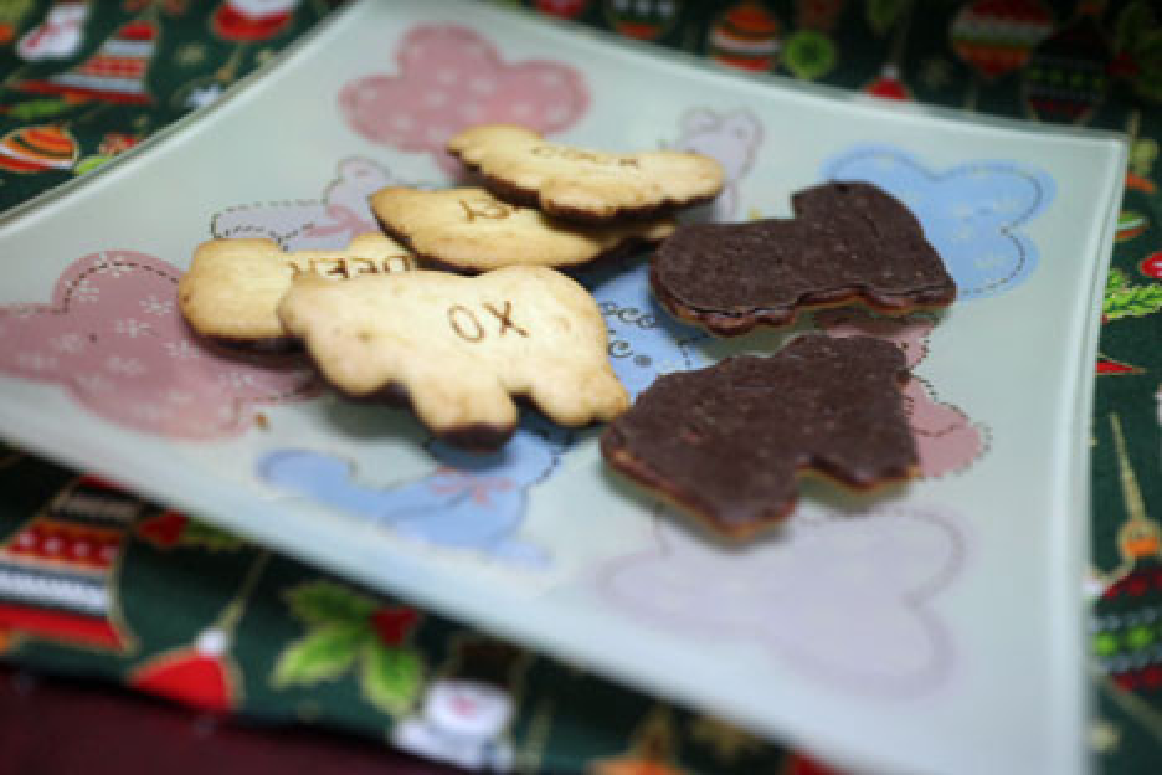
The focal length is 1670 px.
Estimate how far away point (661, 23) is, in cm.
34.2
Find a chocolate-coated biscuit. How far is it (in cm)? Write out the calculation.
Location: (768, 430)
Edge pixels: (609, 463), (902, 401)
Size in the image = √((902 − 609)² + (463 − 401)²) = 299 px
Actual size ≈ 4.3 cm
Distance from the camera = focal length × actual size ÷ size in the image = 1670 × 4.3 ÷ 299 = 24.0 cm
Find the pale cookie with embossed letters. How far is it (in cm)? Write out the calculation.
Location: (463, 346)
Edge pixels: (279, 316), (612, 368)
Size in the image = √((612 − 279)² + (368 − 316)²) = 337 px
Actual size ≈ 4.9 cm
Distance from the camera = focal length × actual size ÷ size in the image = 1670 × 4.9 ÷ 337 = 24.3 cm
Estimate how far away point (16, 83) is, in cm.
32.1
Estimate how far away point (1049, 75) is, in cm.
32.5
